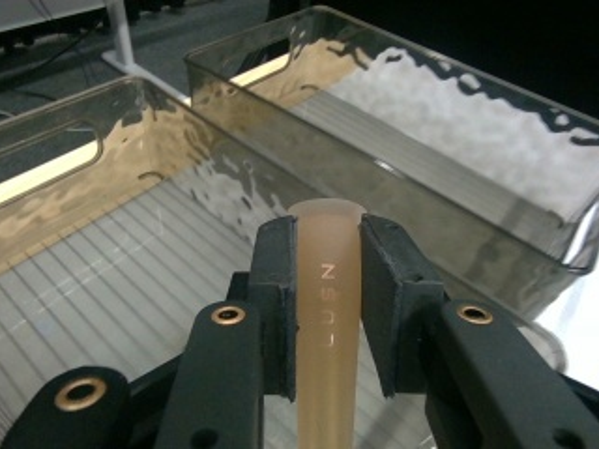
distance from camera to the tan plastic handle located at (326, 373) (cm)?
9 cm
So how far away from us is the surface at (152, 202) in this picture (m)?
0.27 m
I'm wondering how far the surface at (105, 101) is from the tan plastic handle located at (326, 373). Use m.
0.21 m
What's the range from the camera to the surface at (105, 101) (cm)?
23 cm
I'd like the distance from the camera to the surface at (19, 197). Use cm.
22 cm
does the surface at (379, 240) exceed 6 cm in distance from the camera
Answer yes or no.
yes
